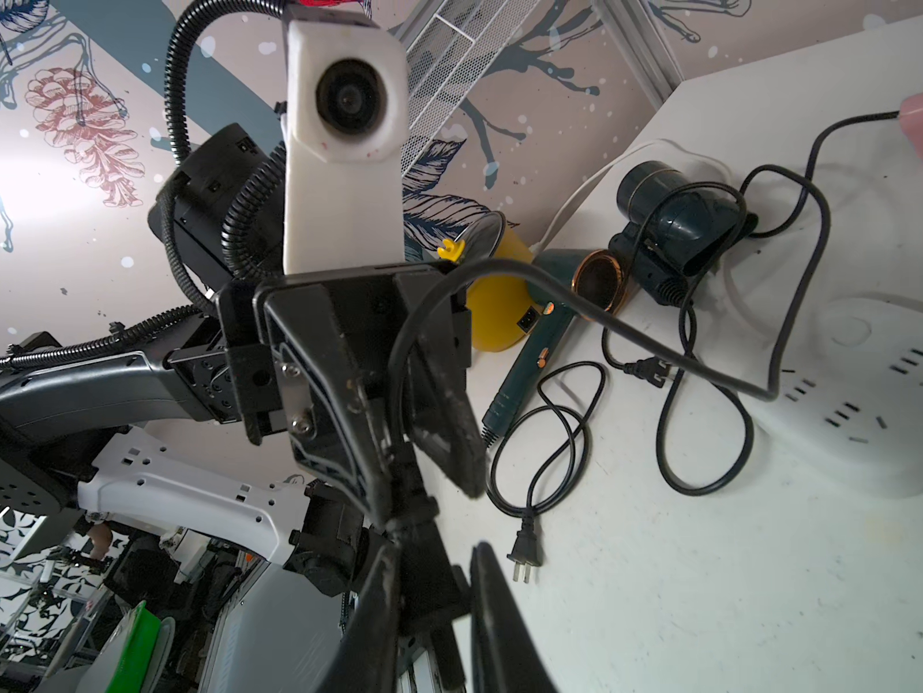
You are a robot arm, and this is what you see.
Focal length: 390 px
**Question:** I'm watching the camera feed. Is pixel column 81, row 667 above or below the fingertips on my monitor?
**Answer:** below

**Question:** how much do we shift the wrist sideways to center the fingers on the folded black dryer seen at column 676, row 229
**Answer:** right 235 millimetres

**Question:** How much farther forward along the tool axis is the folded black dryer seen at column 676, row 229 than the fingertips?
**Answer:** 330 millimetres

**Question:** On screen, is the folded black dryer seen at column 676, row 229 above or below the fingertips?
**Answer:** above

